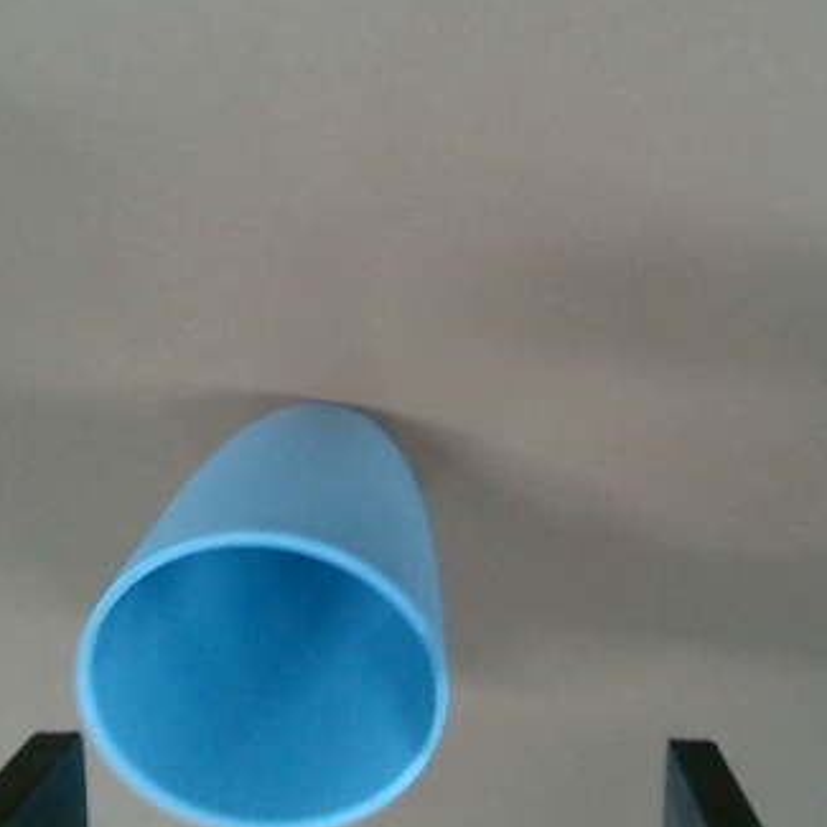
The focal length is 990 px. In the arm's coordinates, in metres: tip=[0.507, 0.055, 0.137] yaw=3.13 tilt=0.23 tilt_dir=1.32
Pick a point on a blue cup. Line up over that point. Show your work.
Blue cup: pixel (258, 665)
Going straight down, the gripper lands at: (409, 599)
Gap right in the image ≈ -0.045 m
Gap up in the image ≈ -0.044 m
Image right, in the arm's axes = (cos(yaw), sin(yaw)) = (cos(3.13), sin(3.13)) = (-1.000, 0.012)
Image up, in the arm's axes = (-sin(yaw), cos(yaw)) = (-0.012, -1.000)
Move = gap right × image right + gap up × image up = -0.045 × (-1.000, 0.012) + (-0.044) × (-0.012, -1.000) = (0.046, 0.043) m
New position = tip + move = (0.507, 0.055) + (0.046, 0.043) = (0.553, 0.098) m
Length of the move = √(0.046² + 0.043²) = 0.063 m
Lined up to begin with (within 0.02 m)? 0.063 ≥ 0.02, so no
